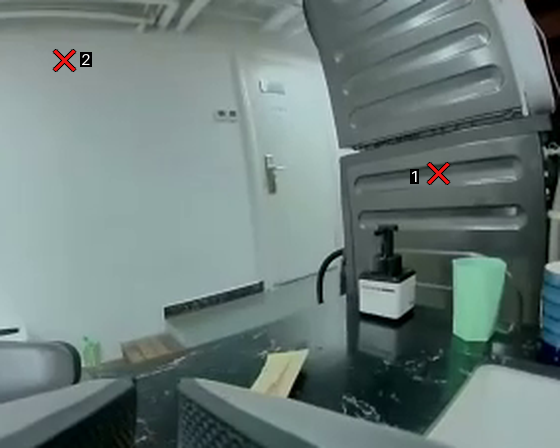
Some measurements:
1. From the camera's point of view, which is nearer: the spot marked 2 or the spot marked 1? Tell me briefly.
The nearer one is the spot marked 1.
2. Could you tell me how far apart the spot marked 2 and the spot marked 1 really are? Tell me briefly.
approx 2.10 m
